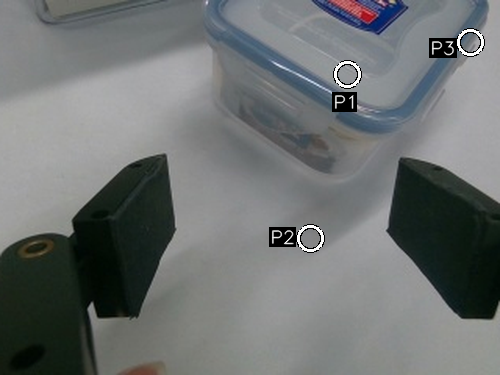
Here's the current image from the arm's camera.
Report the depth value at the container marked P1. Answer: About 12.0 centimeters
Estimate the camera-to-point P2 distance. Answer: About 14.0 centimeters
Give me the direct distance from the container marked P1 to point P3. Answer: About 7.1 centimeters
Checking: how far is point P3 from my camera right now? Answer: About 14.5 centimeters
